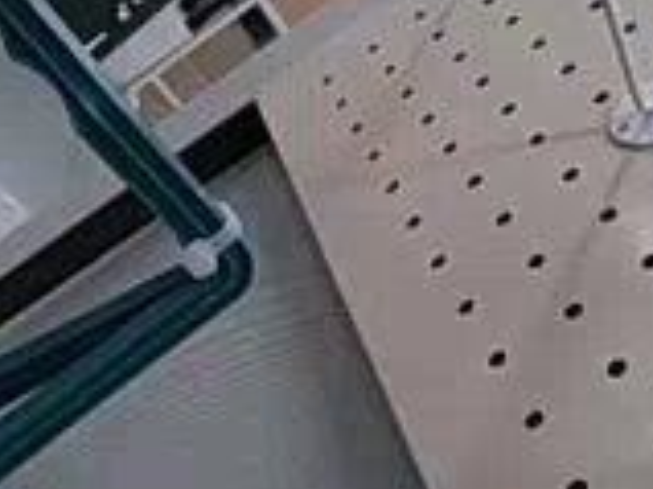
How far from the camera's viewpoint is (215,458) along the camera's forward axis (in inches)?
14.61

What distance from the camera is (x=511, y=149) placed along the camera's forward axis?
0.357m

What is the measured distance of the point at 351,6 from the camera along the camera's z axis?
0.589m

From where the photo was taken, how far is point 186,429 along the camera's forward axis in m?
0.393

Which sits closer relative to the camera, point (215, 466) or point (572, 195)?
point (572, 195)

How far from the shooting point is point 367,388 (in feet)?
1.150

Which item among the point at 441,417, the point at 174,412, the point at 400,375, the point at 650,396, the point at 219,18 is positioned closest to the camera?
the point at 650,396

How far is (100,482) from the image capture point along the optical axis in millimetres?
400

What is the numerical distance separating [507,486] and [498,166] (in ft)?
0.470

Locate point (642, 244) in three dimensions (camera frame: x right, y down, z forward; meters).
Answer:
(0.103, 0.000, 0.289)

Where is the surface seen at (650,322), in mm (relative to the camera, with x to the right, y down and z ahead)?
(99, 24, 266)

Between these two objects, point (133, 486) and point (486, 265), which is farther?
point (133, 486)

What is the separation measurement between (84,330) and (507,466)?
128 millimetres

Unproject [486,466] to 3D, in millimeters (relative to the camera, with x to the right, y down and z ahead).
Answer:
(48, 67, 262)

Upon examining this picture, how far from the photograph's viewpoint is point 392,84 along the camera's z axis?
438mm

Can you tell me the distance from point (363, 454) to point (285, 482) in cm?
3.5

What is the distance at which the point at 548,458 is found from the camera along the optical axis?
0.832ft

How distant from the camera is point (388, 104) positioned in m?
0.430

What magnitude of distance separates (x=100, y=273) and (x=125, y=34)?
4.106 meters

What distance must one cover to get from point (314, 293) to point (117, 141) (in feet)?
0.715

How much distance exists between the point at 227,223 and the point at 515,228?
0.141m

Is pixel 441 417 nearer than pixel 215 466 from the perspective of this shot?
Yes

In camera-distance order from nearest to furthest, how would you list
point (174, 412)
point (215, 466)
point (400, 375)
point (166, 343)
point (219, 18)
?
1. point (166, 343)
2. point (400, 375)
3. point (215, 466)
4. point (174, 412)
5. point (219, 18)
